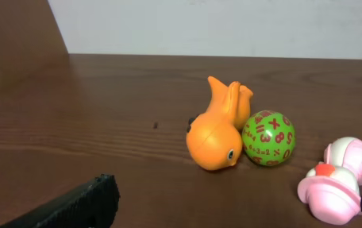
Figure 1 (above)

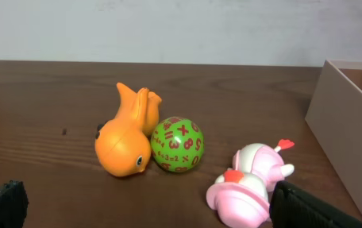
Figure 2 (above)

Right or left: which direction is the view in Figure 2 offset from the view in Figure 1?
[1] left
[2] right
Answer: [2] right
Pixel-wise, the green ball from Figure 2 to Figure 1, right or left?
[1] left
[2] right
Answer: [2] right
